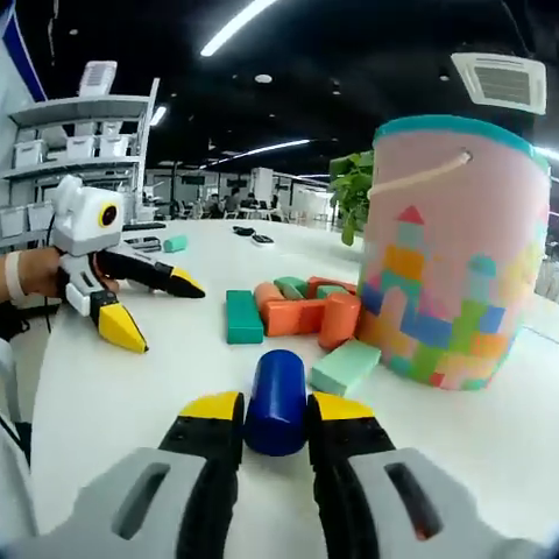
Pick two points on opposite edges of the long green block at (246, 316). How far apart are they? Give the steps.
Physical size ≈ 3.0 cm
Opposite edges: (226, 317), (260, 316)
Apparent size = √((260 − 226)² + (317 − 316)²) = 34 px
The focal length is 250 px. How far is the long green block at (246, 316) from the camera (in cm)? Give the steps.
Depth = focal length × physical size ÷ apparent size = 250 × 3.0 ÷ 34 = 22.1 cm
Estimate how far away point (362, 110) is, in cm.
285.5
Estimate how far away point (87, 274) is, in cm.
18.2
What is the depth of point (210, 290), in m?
0.312
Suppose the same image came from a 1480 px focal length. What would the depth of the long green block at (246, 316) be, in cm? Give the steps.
Depth = focal length × physical size ÷ apparent size = 1480 × 3.0 ÷ 34 = 130.6 cm
